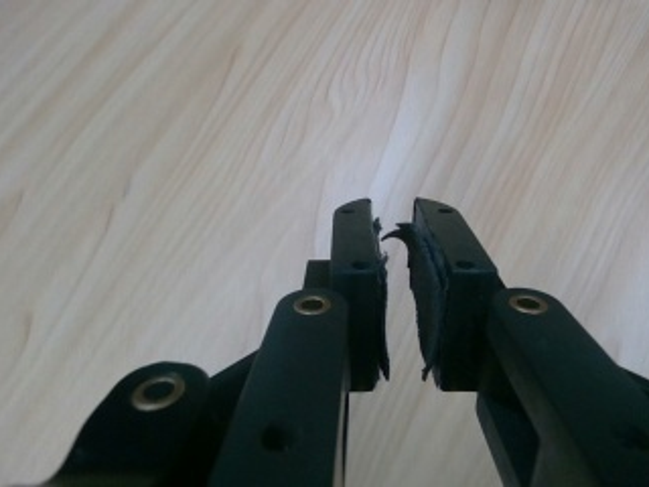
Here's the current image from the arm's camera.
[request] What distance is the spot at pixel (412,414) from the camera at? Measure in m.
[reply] About 0.157 m
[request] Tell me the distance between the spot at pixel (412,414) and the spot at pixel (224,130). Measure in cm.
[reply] About 16.7 cm
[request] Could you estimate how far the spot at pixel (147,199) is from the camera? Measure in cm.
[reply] About 23.1 cm
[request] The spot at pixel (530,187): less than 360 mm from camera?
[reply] Yes
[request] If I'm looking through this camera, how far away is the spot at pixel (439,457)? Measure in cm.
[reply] About 14.9 cm
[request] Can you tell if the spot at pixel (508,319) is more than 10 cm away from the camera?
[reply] No
